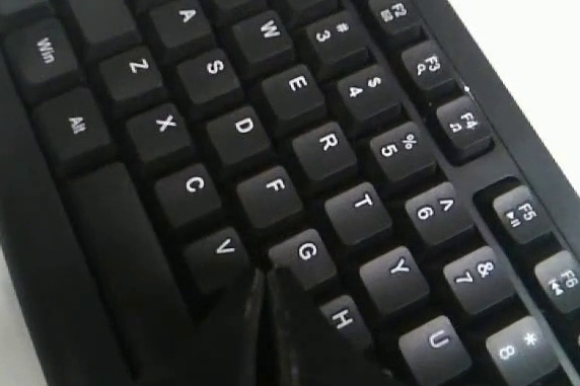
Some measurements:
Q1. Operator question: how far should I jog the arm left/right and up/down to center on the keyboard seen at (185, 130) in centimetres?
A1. Left 2.1 cm; up 4.2 cm.

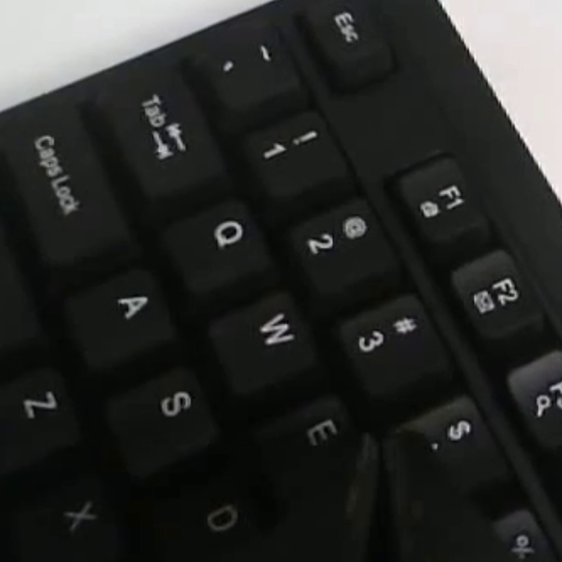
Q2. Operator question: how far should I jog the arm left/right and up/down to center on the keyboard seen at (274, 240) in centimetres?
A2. Left 1.7 cm; up 3.4 cm.

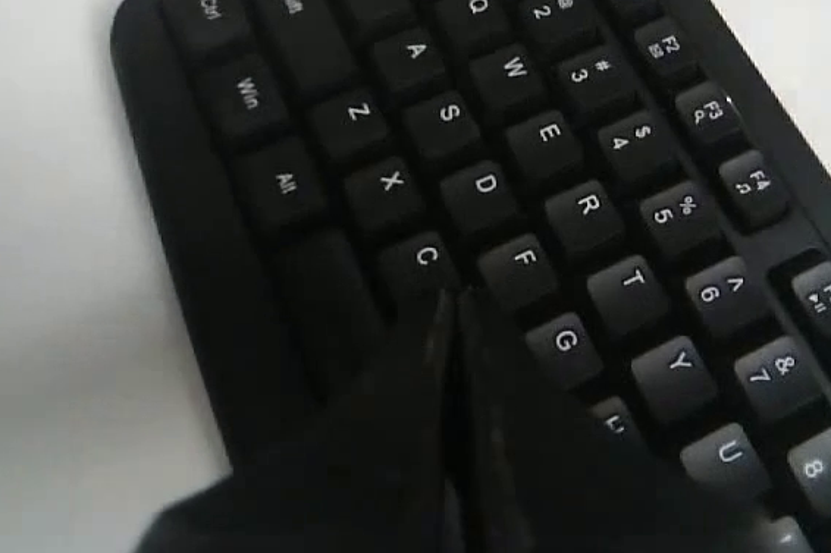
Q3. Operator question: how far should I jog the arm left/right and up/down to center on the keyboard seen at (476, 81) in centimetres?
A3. Right 0.7 cm; up 3.5 cm.

